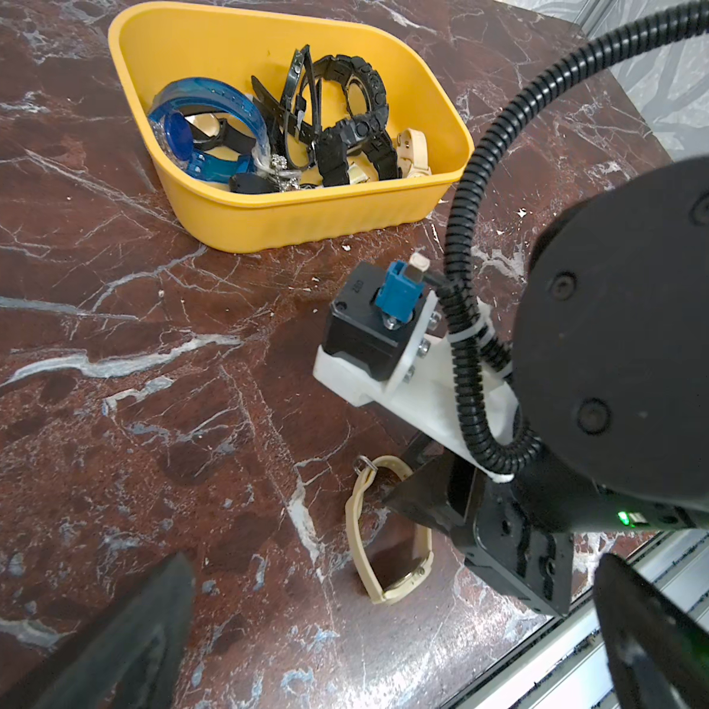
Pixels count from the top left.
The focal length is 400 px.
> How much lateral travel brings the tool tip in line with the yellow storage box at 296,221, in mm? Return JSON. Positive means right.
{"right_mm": -67}
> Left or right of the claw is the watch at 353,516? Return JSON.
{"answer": "left"}
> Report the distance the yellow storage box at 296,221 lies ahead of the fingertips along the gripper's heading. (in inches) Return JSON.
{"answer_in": 8.5}
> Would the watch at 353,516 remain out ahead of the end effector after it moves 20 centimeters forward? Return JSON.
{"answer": false}
